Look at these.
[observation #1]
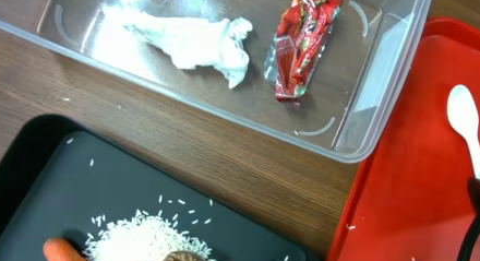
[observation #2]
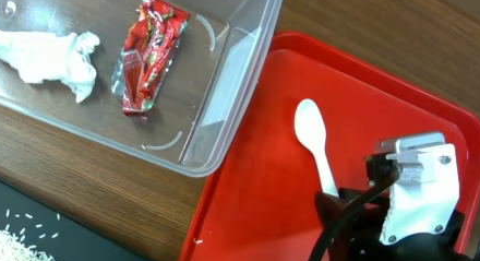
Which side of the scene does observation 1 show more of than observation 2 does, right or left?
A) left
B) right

A) left

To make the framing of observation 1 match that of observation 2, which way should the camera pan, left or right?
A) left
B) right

B) right

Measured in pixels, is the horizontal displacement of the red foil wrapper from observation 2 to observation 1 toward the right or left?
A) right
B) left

A) right

